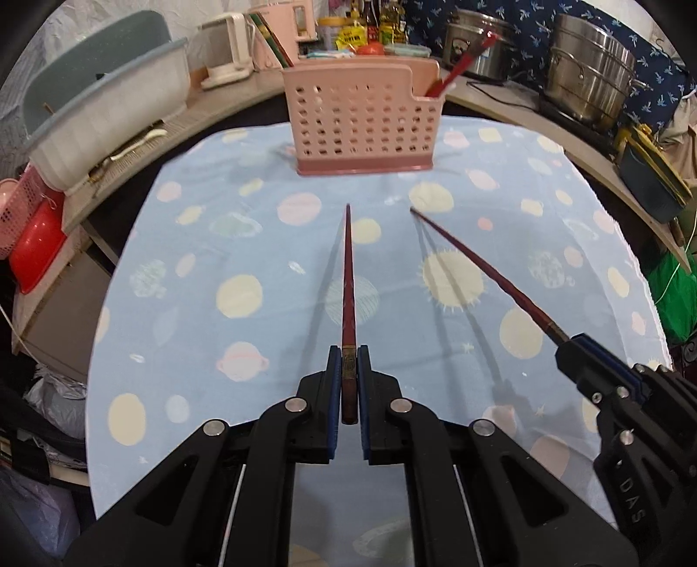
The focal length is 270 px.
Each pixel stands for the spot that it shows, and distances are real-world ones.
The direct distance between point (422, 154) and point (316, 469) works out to 363 mm.
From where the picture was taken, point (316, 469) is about 158 mm away.
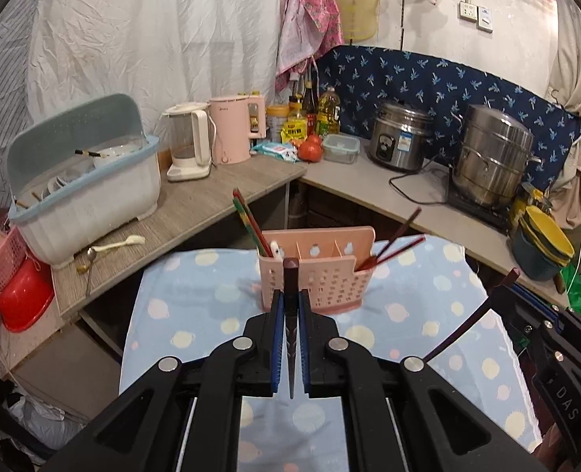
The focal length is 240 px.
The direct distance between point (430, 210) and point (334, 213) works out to 379 mm.
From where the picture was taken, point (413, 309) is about 423 mm away.
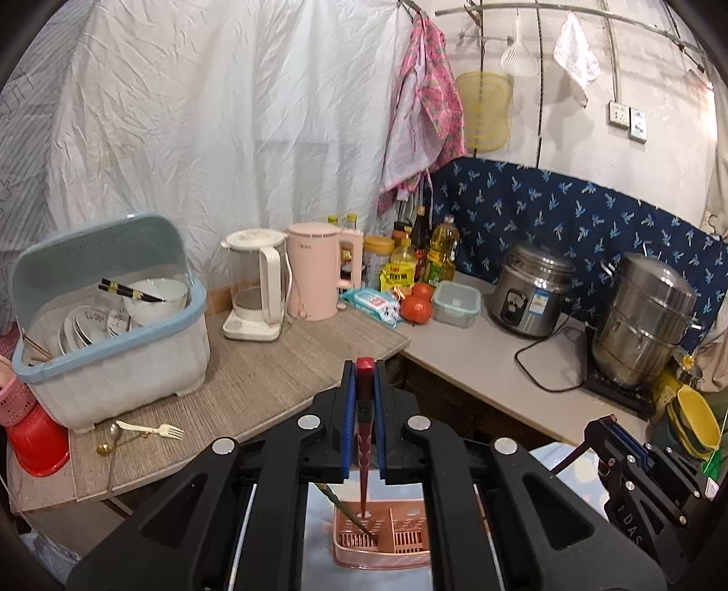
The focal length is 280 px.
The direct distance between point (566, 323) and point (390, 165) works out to 907 mm.
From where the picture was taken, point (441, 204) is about 1172 mm away.
